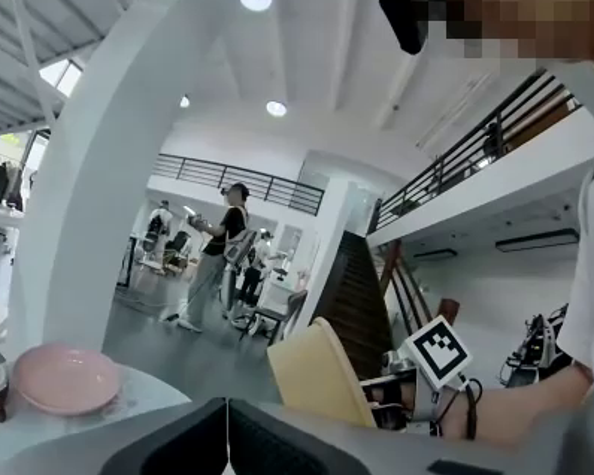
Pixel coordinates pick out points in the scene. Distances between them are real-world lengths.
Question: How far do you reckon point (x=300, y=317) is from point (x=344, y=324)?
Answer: About 1.05 metres apart.

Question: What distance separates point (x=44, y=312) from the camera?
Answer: About 0.29 metres.

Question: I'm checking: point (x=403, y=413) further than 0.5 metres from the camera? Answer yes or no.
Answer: no

